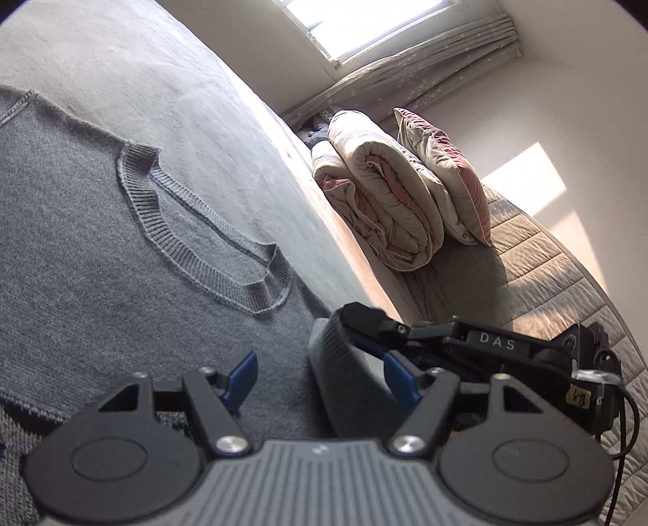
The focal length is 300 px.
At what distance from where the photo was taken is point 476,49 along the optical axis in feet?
5.33

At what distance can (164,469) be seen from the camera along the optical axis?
45 millimetres

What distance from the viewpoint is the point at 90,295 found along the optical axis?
107 millimetres

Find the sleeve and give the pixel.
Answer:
(344,376)

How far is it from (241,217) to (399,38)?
7.625ft

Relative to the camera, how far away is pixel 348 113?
110.6 cm

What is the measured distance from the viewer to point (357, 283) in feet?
1.79

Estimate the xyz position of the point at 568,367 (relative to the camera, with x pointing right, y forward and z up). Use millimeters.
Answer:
(143, 125, -47)

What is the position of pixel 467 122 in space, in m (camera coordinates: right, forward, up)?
(1.026, 1.692, 1.130)

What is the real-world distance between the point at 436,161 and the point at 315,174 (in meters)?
0.43

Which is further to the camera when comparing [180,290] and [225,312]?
[225,312]

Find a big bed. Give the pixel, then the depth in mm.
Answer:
(170, 101), 299 mm

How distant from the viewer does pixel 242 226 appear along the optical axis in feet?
0.95

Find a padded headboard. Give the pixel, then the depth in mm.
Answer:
[546,259], 901 mm

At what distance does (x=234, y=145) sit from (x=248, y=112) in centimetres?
33.1

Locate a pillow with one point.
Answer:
[445,161]

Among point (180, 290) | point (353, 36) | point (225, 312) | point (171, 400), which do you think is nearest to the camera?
point (171, 400)

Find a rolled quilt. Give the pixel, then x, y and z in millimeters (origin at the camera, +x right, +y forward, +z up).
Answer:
[385, 202], at (202, 887, 255)

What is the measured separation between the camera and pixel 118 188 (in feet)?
0.51

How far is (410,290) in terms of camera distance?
41.28 inches

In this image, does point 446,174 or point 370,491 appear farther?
point 446,174

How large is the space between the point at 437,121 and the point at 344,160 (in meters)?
1.56

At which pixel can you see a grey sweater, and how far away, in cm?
(89, 251), 11.7 cm
